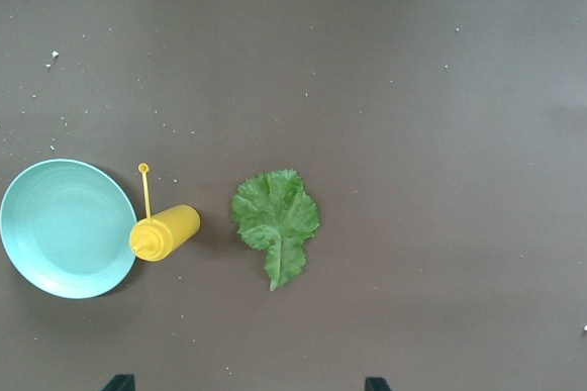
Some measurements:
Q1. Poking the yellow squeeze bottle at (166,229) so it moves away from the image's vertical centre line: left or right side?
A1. Right.

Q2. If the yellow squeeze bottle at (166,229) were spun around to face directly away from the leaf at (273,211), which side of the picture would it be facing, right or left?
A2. Left.

